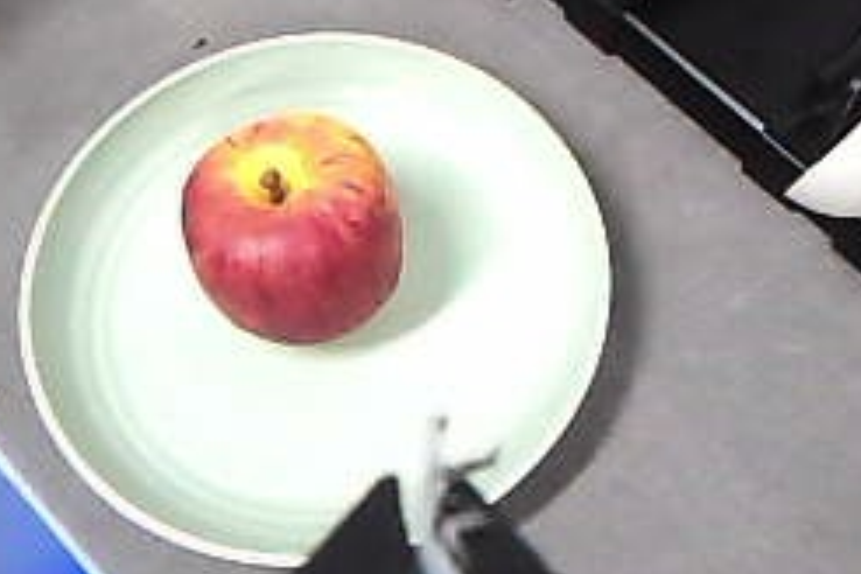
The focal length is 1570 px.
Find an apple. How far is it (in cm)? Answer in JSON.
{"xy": [295, 243], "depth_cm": 48.8}
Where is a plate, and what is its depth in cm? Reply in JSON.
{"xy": [232, 442], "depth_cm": 52.3}
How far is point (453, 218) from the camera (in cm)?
56.3
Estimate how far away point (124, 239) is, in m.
0.556
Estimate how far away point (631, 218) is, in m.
0.567
